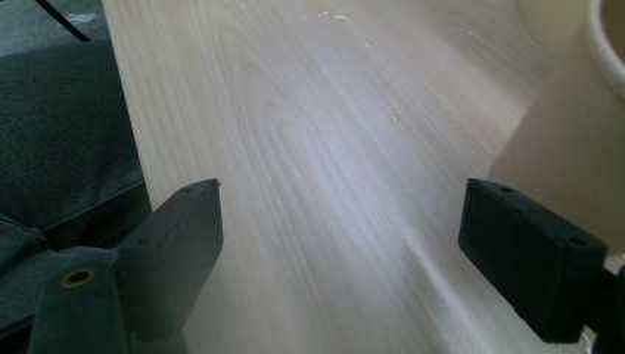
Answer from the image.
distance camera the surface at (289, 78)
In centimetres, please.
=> 18.2
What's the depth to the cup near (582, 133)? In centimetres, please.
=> 8.2
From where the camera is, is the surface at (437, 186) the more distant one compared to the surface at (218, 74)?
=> No
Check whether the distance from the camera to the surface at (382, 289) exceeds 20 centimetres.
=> No
